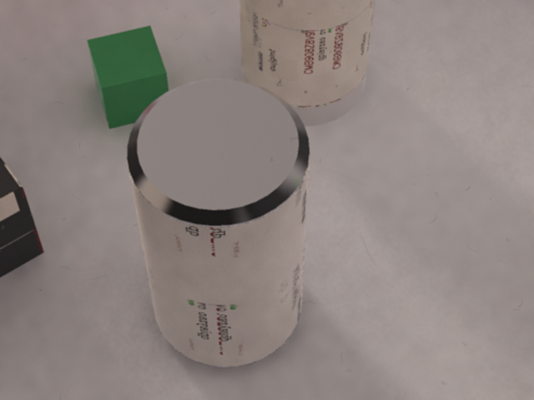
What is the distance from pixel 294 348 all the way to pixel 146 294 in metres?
0.072

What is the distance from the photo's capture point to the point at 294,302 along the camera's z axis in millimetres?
470

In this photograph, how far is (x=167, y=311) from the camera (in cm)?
46.0

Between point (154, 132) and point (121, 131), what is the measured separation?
0.157 meters

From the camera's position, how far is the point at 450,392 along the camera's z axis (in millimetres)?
480

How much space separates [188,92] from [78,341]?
140 millimetres

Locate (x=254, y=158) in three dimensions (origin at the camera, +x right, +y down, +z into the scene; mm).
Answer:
(-5, -15, 398)

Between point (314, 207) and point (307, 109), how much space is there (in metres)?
0.051

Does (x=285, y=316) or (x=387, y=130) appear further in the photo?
(x=387, y=130)

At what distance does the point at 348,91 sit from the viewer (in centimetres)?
54.9

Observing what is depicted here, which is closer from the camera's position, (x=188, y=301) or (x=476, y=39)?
(x=188, y=301)

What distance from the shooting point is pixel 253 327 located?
17.96 inches

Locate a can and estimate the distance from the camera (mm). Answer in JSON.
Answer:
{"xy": [222, 217], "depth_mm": 387}

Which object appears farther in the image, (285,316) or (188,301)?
(285,316)

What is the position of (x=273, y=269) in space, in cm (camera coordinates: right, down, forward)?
(0.2, 2.6, 42.6)

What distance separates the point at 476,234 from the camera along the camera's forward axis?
524 mm

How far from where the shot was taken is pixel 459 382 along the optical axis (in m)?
0.483

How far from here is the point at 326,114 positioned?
1.819 ft
